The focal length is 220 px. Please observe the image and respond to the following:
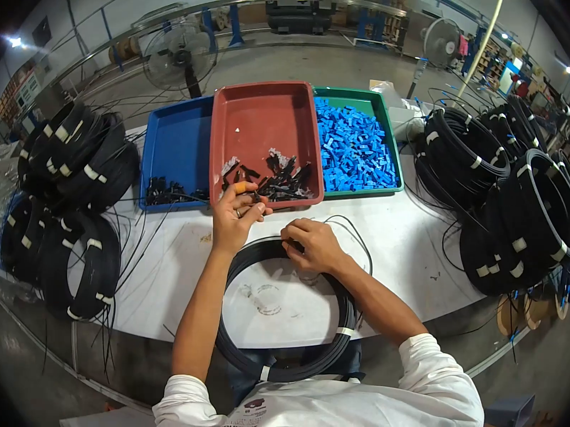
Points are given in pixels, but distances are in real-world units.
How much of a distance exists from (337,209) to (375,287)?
8.75 inches

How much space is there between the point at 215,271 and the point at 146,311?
25.2 centimetres

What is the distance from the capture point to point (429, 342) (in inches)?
10.74

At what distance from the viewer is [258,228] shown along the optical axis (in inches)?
19.74

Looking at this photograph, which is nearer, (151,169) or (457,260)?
(457,260)

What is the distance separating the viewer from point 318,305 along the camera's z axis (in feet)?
1.380

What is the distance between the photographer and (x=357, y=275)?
1.236 ft

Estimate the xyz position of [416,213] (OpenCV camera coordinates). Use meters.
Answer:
(0.352, -0.001, 0.515)

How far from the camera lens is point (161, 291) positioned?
0.425 m

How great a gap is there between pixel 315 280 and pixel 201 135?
501 mm

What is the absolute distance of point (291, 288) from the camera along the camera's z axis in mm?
440

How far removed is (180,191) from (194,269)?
21.3 cm

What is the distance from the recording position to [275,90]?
1.860 feet

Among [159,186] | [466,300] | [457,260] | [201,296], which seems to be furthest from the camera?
[159,186]

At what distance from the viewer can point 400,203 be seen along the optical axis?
0.530m

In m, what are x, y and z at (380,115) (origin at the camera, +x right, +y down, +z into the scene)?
(0.281, -0.293, 0.558)

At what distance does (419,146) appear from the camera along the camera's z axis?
22.11 inches

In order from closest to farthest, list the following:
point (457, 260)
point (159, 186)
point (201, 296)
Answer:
point (201, 296) < point (457, 260) < point (159, 186)

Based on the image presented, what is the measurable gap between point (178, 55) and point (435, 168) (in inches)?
45.38

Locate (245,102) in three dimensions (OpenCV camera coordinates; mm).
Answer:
(-115, -314, 561)

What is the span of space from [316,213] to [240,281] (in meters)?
0.238

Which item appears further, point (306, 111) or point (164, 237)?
point (306, 111)

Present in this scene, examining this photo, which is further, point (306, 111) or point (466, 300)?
point (306, 111)
